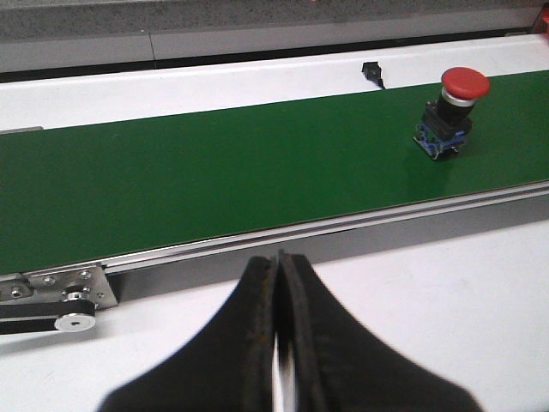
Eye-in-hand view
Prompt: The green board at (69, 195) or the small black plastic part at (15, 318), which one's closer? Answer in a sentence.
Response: The small black plastic part is closest.

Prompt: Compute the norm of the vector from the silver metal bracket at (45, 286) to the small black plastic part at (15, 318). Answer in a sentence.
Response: It comes to 2.8 centimeters.

